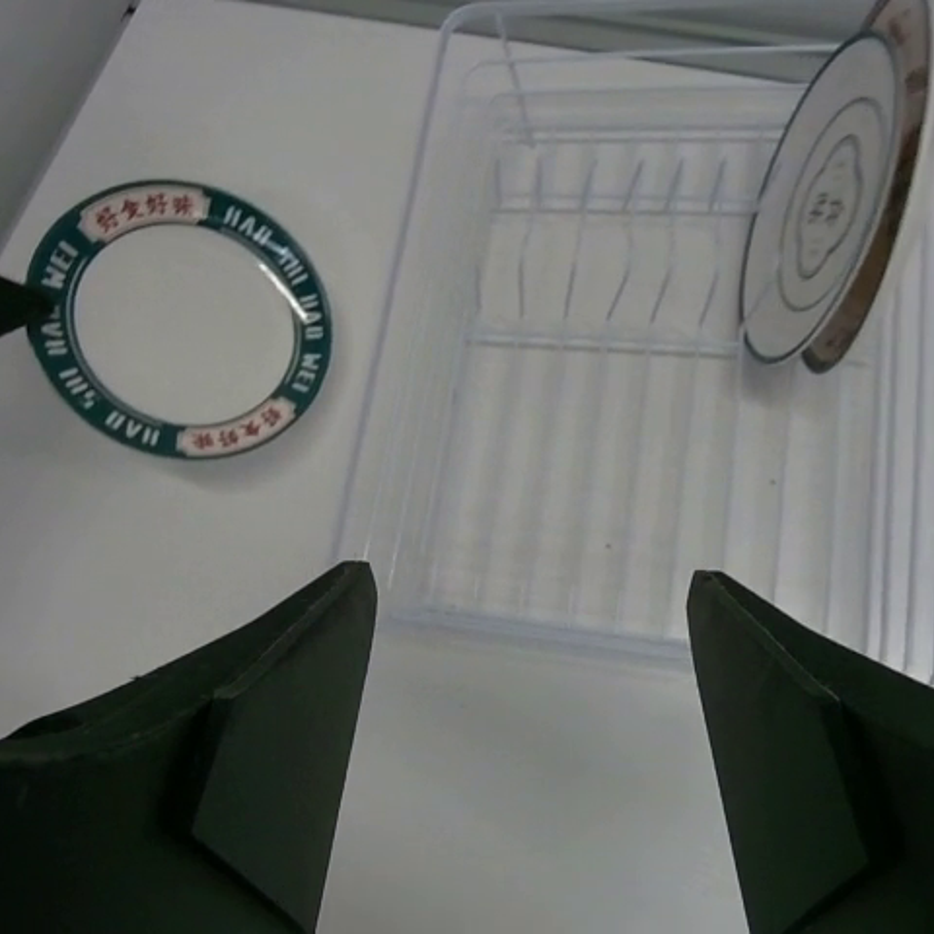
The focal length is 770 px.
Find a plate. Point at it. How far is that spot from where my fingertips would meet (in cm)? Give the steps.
Where the fingertips would meet: at (525, 587), depth ≈ 14.9 cm
Plate: at (185, 331), depth ≈ 53.4 cm
Ahead = object depth - fingertip depth = 53.4 - 14.9 = 38.5 cm
Right of the fingertips ≈ -24.5 cm
Down from the fingertips ≈ -12.3 cm
Total distance = sqrt(ahead^2 + right^2 + down^2) = sqrt(38.5^2 + (-24.5)^2 + (-12.3)^2) = 47.3 cm
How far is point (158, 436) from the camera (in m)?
0.503
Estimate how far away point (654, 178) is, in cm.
57.1
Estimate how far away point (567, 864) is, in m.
0.450
